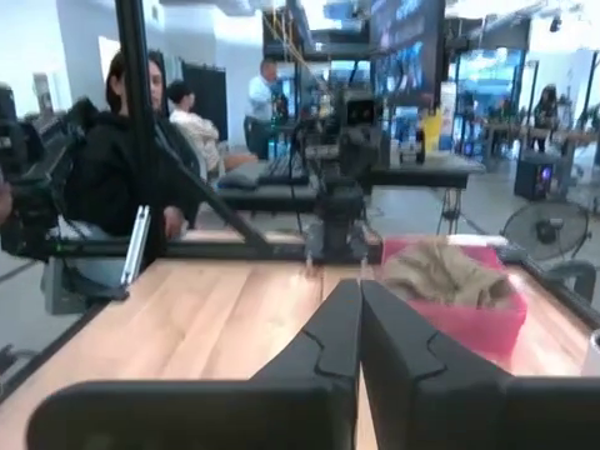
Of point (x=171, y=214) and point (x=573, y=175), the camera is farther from point (x=573, y=175).
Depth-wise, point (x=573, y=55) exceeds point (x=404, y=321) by 4.3 m.
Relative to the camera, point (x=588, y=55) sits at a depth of 4.4 m.
